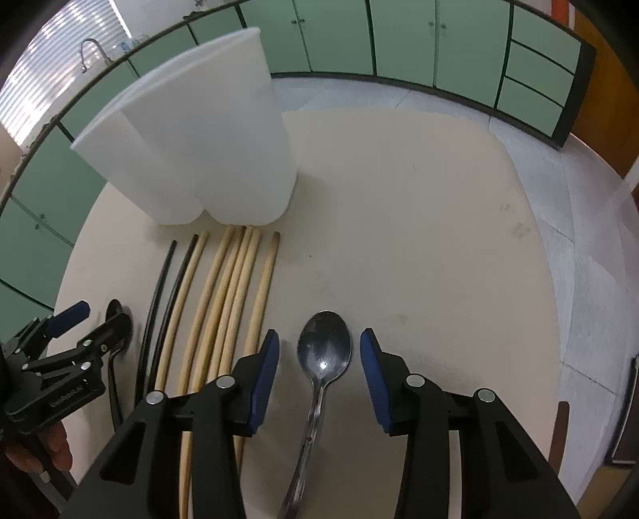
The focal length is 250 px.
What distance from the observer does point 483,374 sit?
107 mm

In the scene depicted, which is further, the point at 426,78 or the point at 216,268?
the point at 426,78

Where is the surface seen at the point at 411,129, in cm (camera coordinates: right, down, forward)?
(8.8, -13.6, 19.4)

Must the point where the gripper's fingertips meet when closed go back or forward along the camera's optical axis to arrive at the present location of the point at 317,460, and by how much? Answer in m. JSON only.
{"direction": "back", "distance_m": 0.025}

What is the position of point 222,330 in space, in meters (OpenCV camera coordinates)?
(-0.061, 0.037, 0.143)

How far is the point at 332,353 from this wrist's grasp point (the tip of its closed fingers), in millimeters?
11

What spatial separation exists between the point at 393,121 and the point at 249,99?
174 millimetres

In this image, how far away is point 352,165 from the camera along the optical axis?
0.603ft

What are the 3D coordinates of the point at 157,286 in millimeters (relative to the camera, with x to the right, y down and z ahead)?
(-131, 12, 166)

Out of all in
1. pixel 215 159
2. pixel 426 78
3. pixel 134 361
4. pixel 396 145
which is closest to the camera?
pixel 215 159

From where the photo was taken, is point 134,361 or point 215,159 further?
point 134,361

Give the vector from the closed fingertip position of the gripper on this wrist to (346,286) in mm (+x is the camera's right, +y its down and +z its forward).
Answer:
(15, -28, 14)

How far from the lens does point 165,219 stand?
188mm

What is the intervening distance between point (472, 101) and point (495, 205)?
1.389 metres

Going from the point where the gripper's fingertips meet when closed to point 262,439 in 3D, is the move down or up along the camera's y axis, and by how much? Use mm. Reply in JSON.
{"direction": "down", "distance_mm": 59}

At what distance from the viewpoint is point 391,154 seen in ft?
0.600

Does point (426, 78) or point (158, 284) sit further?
point (426, 78)

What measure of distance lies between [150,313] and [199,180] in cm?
11.0

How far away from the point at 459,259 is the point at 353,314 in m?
0.076

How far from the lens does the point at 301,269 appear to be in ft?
0.504

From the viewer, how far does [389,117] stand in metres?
0.207

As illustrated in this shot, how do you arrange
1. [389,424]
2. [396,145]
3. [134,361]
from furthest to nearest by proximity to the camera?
[396,145] > [134,361] > [389,424]

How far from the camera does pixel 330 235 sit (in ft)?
0.525

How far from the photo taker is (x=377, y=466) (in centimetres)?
9.8

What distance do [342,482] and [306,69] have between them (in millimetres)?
1950

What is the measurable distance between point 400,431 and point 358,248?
11.1 cm

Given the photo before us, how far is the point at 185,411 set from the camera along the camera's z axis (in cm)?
6.3
